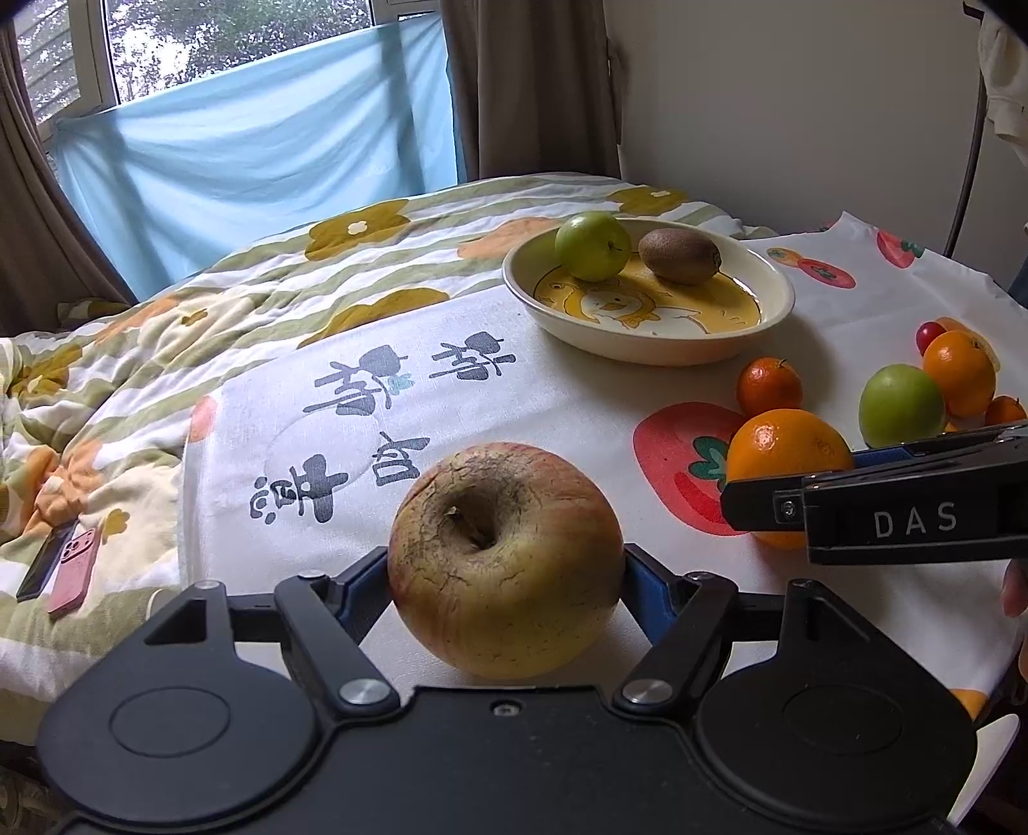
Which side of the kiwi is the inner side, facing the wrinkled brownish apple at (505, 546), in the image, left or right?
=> left
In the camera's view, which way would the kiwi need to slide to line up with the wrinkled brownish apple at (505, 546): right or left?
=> left
